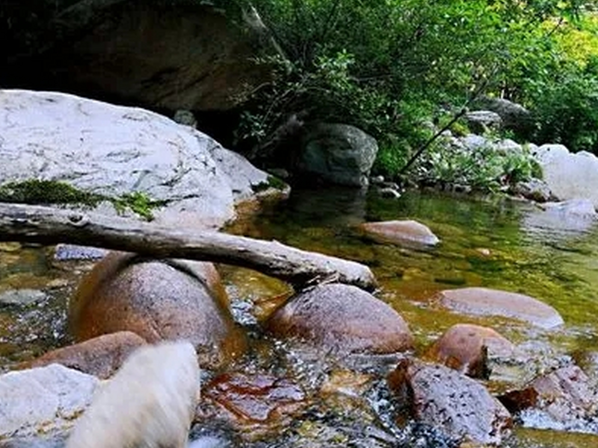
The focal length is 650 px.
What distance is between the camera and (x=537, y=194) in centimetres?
1224

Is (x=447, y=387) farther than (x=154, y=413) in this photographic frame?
Yes

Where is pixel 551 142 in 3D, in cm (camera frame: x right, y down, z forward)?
(675, -218, 1707)

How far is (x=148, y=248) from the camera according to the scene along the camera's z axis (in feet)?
10.1

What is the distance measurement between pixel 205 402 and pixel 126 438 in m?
1.07

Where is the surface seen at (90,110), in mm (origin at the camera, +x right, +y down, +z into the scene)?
(-1795, -984, 5707)

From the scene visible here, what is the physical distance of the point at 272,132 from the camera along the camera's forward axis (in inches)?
366

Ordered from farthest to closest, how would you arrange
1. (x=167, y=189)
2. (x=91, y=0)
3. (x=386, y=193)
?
(x=386, y=193)
(x=91, y=0)
(x=167, y=189)

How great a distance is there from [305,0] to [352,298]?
20.0 feet

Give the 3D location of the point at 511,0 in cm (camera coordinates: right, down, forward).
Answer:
(309, -326, 941)

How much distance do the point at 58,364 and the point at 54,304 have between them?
45.3 inches

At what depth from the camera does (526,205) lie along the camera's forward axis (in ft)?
37.1

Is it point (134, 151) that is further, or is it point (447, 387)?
point (134, 151)

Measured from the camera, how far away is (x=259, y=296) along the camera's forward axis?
12.6 ft

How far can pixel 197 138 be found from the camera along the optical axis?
6.96 m

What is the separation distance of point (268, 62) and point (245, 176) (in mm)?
1480

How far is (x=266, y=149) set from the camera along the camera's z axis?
959cm

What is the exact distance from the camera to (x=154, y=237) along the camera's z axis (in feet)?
10.1

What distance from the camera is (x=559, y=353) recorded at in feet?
11.1

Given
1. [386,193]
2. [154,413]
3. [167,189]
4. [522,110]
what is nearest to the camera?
[154,413]

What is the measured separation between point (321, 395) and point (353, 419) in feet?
0.72

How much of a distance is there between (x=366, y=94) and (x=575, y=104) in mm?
9664

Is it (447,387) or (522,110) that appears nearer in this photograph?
(447,387)
